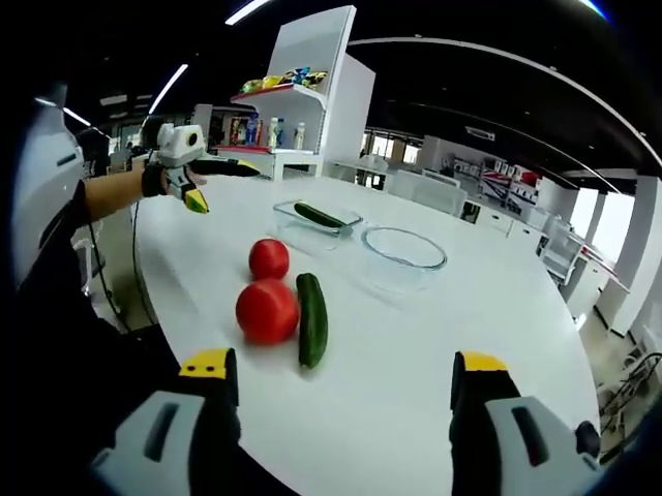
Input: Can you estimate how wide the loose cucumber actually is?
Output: 3.2 centimetres
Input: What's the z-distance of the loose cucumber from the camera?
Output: 24.6 centimetres
